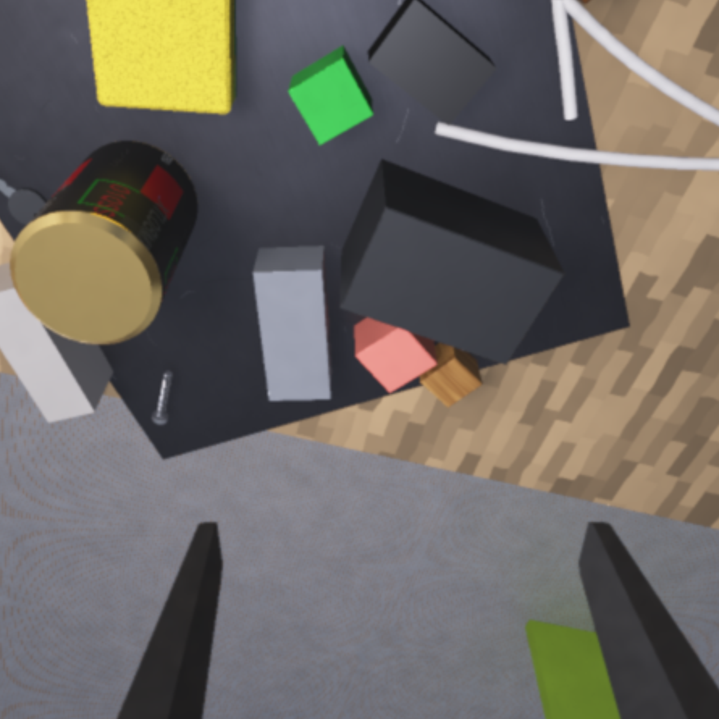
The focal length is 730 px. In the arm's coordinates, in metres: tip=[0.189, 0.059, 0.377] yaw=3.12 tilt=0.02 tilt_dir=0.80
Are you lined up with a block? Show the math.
Block: pixel (332, 96)
Where the gripper would land: (368, 81)
Error right in the image ≈ -0.019 m
Error up in the image ≈ 0.001 m
Image right, in the arm's axes = (cos(yaw), sin(yaw)) = (cos(3.12), sin(3.12)) = (-1.000, 0.022)
Image up, in the arm's axes = (-sin(yaw), cos(yaw)) = (-0.022, -1.000)
Move = error right * image right + error up * image up = -0.019 * (-1.000, 0.022) + 0.001 * (-0.022, -1.000) = (0.019, -0.001) m
Goal = tip + move = (0.189, 0.059) + (0.019, -0.001) = (0.208, 0.058) m
Length of the move = sqrt(0.019^2 + (-0.001)^2) = 0.019 m
Lined up (within 0.02 m)? 0.019 < 0.02, so yes
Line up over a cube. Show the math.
Cube: pixel (393, 353)
Where the gripper would land: (368, 81)
Error right in the image ≈ 0.016 m
Error up in the image ≈ -0.157 m
Image right, in the arm's axes = (cos(yaw), sin(yaw)) = (cos(3.12), sin(3.12)) = (-1.000, 0.022)
Image up, in the arm's axes = (-sin(yaw), cos(yaw)) = (-0.022, -1.000)
Move = error right * image right + error up * image up = 0.016 * (-1.000, 0.022) + (-0.157) * (-0.022, -1.000) = (-0.013, 0.157) m
Goal = tip + move = (0.189, 0.059) + (-0.013, 0.157) = (0.176, 0.216) m
Length of the move = sqrt((-0.013)^2 + 0.157^2) = 0.158 m
Already lined up (within 0.02 m)? 0.158 >= 0.02, so no
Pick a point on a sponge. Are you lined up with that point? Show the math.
Sponge: pixel (162, 2)
Where the gripper would land: (368, 81)
Error right in the image ≈ -0.102 m
Error up in the image ≈ 0.046 m
Image right, in the arm's axes = (cos(yaw), sin(yaw)) = (cos(3.12), sin(3.12)) = (-1.000, 0.022)
Image up, in the arm's axes = (-sin(yaw), cos(yaw)) = (-0.022, -1.000)
Move = error right * image right + error up * image up = -0.102 * (-1.000, 0.022) + 0.046 * (-0.022, -1.000) = (0.101, -0.048) m
Goal = tip + move = (0.189, 0.059) + (0.101, -0.048) = (0.290, 0.011) m
Length of the move = sqrt(0.101^2 + (-0.048)^2) = 0.112 m
Lined up (within 0.02 m)? 0.112 >= 0.02, so no
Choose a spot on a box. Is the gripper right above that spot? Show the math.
Box: pixel (446, 264)
Where the gripper would land: (368, 81)
Error right in the image ≈ 0.041 m
Error up in the image ≈ -0.076 m
Image right, in the arm's axes = (cos(yaw), sin(yaw)) = (cos(3.12), sin(3.12)) = (-1.000, 0.022)
Image up, in the arm's axes = (-sin(yaw), cos(yaw)) = (-0.022, -1.000)
Move = error right * image right + error up * image up = 0.041 * (-1.000, 0.022) + (-0.076) * (-0.022, -1.000) = (-0.039, 0.077) m
Goal = tip + move = (0.189, 0.059) + (-0.039, 0.077) = (0.150, 0.136) m
Length of the move = sqrt((-0.039)^2 + 0.077^2) = 0.086 m
Lined up (within 0.02 m)? 0.086 >= 0.02, so no
